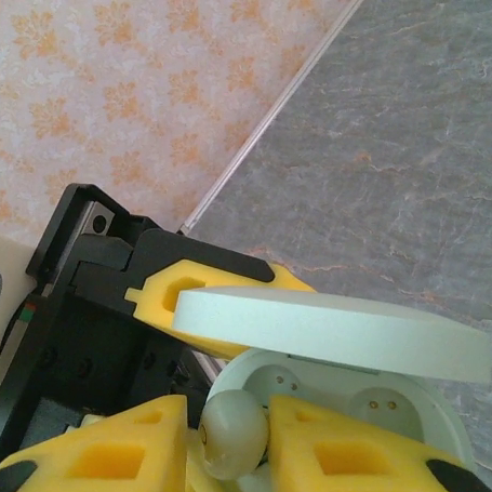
If the hand sits mid-frame, which side of it, right or left, has more room to spare because of the mint charging case located at [332, 332]?

Left

I want a half-size crop that includes the part of the mint charging case located at [332, 332]. Which half do I discard, left or right?

Left

